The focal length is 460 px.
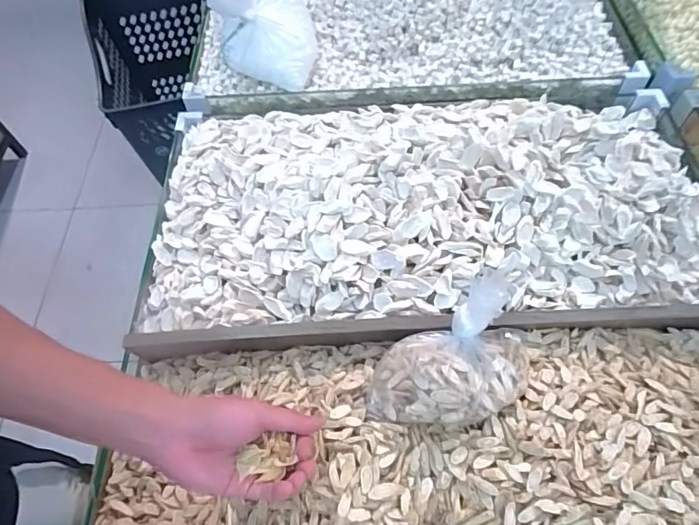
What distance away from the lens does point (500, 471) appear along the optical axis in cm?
41.2

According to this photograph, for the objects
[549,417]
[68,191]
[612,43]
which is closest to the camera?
[549,417]

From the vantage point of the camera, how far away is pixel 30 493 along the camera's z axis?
0.459m

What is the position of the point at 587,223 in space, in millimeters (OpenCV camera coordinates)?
(288, -47, 561)

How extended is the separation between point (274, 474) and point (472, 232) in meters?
0.347

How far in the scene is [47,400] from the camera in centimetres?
33.9

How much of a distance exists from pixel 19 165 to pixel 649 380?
2.102 meters

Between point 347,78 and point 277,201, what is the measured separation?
1.085 feet

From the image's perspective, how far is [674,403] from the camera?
0.449m

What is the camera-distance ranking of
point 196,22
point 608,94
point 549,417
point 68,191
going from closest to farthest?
point 549,417
point 608,94
point 196,22
point 68,191

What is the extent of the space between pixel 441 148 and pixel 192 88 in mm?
449

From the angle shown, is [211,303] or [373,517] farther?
[211,303]

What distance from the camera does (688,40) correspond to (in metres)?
0.811

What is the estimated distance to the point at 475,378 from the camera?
1.406 feet

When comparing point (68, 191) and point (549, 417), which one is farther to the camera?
point (68, 191)

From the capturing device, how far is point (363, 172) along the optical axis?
58.9cm

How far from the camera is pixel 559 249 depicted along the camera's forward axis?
1.808ft

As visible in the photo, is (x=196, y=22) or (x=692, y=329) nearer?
(x=692, y=329)

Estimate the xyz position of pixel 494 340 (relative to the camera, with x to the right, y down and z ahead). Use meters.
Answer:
(0.148, 0.079, 0.474)

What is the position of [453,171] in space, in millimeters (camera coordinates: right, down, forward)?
(133, -116, 594)

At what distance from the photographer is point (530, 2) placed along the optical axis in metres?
0.806

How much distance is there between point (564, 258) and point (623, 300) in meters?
0.080

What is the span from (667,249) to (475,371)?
32.7 cm
